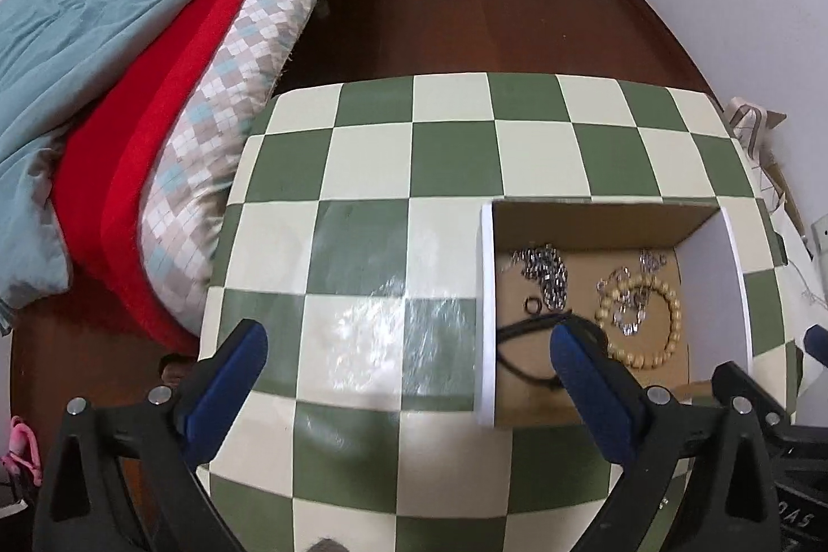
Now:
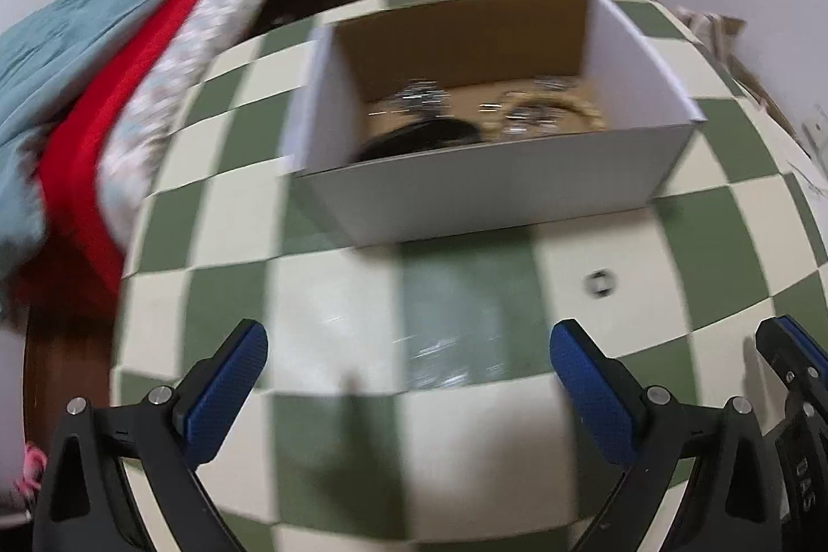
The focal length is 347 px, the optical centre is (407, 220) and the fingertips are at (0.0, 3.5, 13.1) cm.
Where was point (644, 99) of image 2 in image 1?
[719, 333]
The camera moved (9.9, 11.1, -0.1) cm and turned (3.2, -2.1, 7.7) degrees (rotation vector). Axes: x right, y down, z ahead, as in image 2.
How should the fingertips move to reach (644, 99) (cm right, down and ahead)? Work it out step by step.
In image 1: (719, 333)
Lens distortion: too large to triangulate
Estimated depth ≈ 14.1 cm
Right of the camera ≈ 12.3 cm
Down from the camera ≈ -6.3 cm
From the fingertips = (right, down, depth) - fingertips = (12.3, -6.3, 14.1) - (0.0, 3.5, 13.1) = (12.3, -9.8, 1.0) cm
Is that point where the fingertips would close? no
